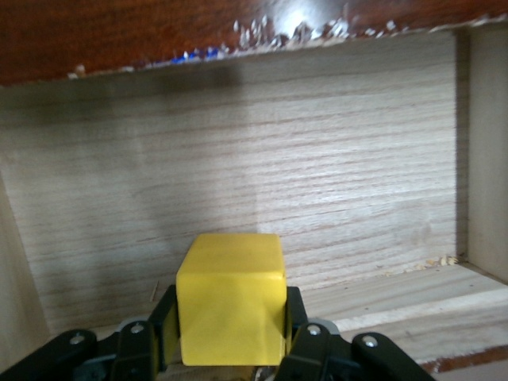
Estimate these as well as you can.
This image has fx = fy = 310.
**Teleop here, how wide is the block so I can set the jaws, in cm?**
4.9 cm.

